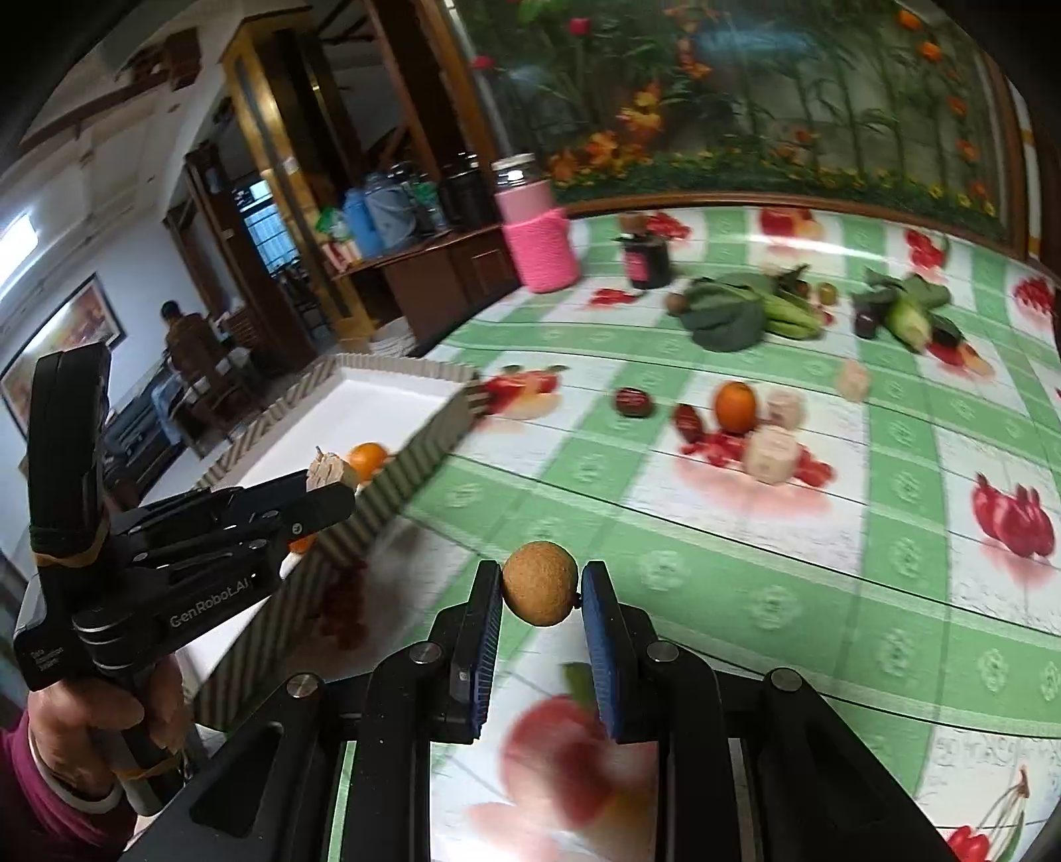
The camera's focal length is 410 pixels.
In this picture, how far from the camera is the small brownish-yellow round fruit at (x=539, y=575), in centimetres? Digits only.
11.1
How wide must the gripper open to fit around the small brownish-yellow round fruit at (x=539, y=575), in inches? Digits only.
0.8
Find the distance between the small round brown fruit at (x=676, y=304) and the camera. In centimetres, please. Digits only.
34.8
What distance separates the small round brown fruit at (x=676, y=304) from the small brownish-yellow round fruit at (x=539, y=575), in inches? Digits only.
13.0
